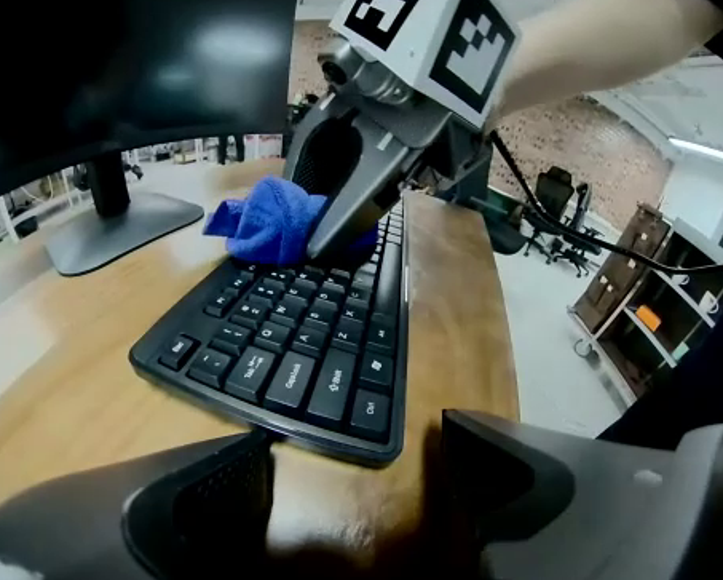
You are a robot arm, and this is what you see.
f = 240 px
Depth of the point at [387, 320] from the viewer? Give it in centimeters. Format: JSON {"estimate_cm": 14.9}
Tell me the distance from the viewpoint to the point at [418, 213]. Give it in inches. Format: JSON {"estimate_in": 16.3}
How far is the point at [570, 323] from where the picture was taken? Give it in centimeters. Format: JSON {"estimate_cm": 171.2}
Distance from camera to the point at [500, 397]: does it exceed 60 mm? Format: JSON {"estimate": true}
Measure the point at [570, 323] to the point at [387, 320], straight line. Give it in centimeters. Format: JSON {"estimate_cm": 239.5}
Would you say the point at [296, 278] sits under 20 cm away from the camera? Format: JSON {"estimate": true}
